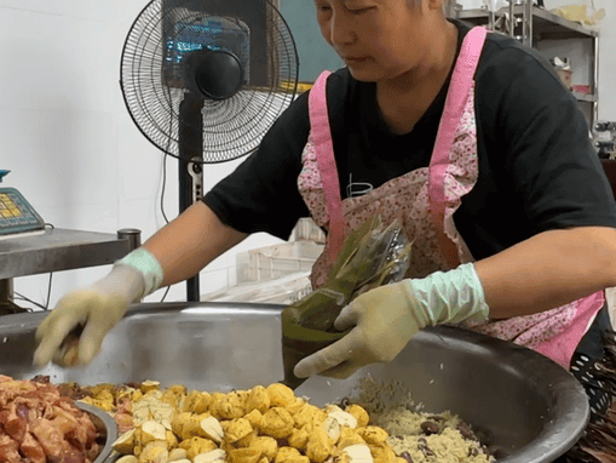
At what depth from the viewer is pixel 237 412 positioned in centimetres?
85

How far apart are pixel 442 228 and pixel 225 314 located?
1.45 ft

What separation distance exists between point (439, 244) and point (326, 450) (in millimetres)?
722

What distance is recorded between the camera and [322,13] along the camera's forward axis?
1.34 m

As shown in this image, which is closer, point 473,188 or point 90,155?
point 473,188

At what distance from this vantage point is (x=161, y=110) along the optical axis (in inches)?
91.2

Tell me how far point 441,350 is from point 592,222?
314mm

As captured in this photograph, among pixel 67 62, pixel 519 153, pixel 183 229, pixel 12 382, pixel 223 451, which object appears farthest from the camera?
pixel 67 62

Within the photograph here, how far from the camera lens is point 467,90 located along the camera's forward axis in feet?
4.48

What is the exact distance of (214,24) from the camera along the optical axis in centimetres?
232

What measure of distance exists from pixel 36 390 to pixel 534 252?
709 millimetres

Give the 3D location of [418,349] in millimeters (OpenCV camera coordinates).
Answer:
(152, 163, 1108)

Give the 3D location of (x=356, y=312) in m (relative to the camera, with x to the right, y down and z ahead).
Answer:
(0.06, 0.11, 1.05)

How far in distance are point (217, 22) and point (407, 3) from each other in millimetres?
1151

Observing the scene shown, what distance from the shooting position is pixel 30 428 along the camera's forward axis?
0.82 m

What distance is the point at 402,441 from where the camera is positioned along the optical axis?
97cm

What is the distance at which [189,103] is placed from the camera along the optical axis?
91.8 inches

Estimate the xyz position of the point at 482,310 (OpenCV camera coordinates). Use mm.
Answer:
(244, 110, 1122)

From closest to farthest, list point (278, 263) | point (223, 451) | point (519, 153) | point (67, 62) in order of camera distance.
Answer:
point (223, 451), point (519, 153), point (67, 62), point (278, 263)

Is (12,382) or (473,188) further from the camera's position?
(473,188)

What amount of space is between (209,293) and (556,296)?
91.8 inches

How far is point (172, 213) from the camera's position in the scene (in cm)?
317

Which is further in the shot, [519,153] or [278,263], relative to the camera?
[278,263]
